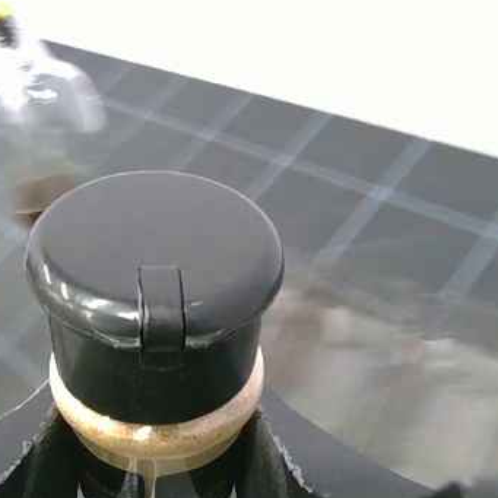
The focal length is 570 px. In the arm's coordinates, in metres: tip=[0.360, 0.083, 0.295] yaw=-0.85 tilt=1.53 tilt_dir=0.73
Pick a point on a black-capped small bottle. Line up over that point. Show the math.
Black-capped small bottle: at (156, 267)
Spot straight below the gripper: (159, 373)
Offset right in the image ≈ 0.019 m
Offset up in the image ≈ -0.019 m (as if seen from straight overhead; perspective puts the point's pixel above the landing spot)
Image right, in the arm's axes = (cos(yaw), sin(yaw)) = (cos(-0.85), sin(-0.85)) = (0.660, -0.751)
Image up, in the arm's axes = (-sin(yaw), cos(yaw)) = (0.751, 0.660)
Move = offset right * image right + offset up * image up = 0.019 * (0.660, -0.751) + (-0.019) * (0.751, 0.660) = (-0.002, -0.027) m
Target = tip + move = (0.360, 0.083) + (-0.002, -0.027) = (0.358, 0.056) m
Length of the move = sqrt((-0.002)^2 + (-0.027)^2) = 0.027 m
Lined up to begin with (within 0.02 m)? 0.027 >= 0.02, so no
